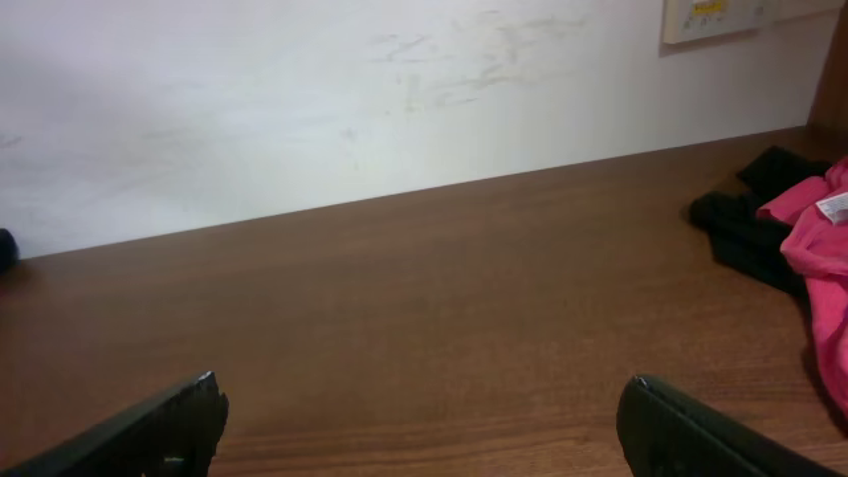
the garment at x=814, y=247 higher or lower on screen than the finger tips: higher
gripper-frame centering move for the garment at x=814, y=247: 0.312 metres to the right, 0.077 metres down
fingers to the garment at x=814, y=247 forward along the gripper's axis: 0.236 metres
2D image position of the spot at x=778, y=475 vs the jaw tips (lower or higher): lower
